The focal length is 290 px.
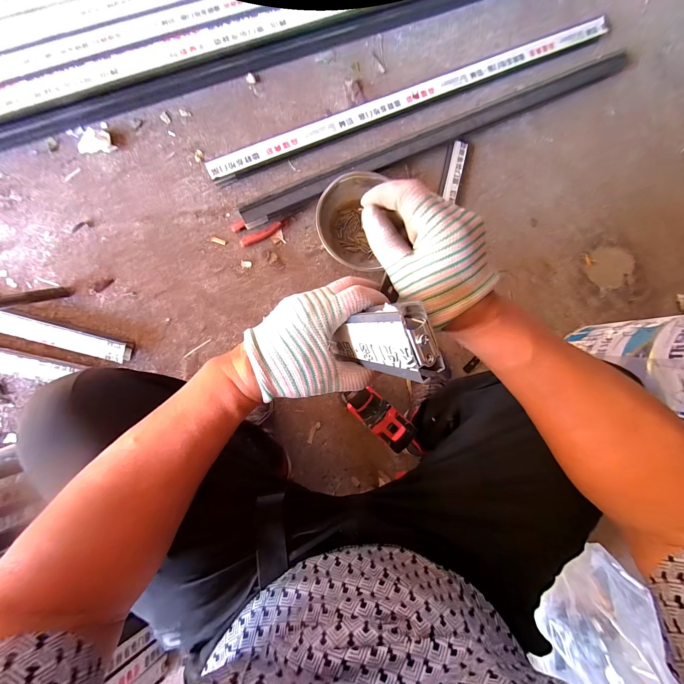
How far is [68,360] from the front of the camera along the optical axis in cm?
64.8

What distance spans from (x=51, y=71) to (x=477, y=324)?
3.152 feet

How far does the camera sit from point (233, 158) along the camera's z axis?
26.98 inches

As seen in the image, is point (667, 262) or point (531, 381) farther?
point (667, 262)

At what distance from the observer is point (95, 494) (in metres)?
0.213

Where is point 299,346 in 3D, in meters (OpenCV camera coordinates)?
(-0.036, 0.004, 0.248)

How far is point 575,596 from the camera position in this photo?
48.5 centimetres

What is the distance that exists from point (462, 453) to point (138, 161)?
0.898 meters

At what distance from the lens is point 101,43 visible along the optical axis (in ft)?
2.038

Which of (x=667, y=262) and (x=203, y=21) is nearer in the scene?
(x=203, y=21)

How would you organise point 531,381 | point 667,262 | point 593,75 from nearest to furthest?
1. point 531,381
2. point 593,75
3. point 667,262

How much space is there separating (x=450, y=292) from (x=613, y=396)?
145 mm

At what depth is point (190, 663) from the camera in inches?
12.13

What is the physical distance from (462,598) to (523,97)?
42.01 inches

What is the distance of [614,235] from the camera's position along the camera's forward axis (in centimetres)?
83.2

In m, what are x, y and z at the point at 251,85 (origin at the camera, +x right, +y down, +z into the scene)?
(-0.223, -0.631, 0.719)

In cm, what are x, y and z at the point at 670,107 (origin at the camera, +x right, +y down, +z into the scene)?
(94.8, -67.6, 84.5)

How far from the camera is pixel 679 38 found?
84.2 cm

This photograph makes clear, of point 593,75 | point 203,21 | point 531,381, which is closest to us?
point 531,381

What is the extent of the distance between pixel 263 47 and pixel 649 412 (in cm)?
97.2

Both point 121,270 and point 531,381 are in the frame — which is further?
point 121,270

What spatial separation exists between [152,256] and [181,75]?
1.384 ft

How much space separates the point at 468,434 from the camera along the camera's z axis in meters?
0.365
